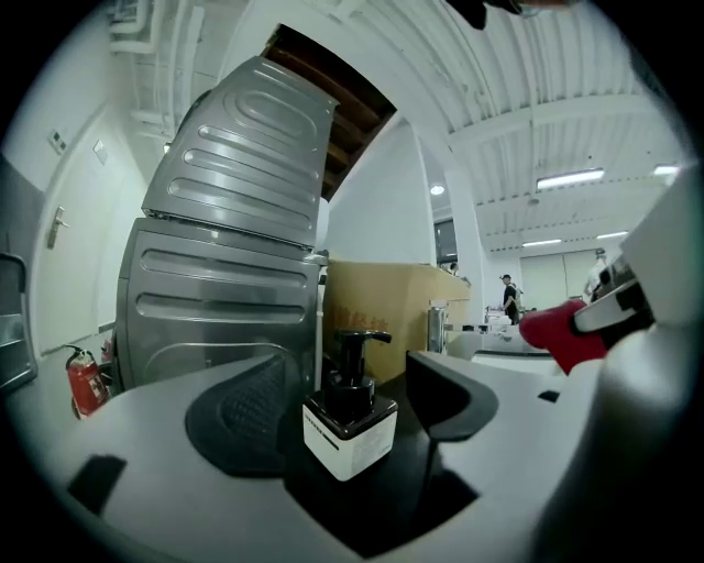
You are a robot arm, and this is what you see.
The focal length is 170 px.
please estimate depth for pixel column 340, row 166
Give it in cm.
The depth is 157.2 cm.
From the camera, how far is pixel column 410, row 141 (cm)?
It's 119.8 cm away.
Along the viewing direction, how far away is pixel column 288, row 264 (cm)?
Its depth is about 43.5 cm.
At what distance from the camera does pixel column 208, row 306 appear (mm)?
Its depth is about 297 mm.
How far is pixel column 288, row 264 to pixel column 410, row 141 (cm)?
Around 157.9 cm.
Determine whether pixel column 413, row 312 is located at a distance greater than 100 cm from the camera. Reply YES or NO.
NO.
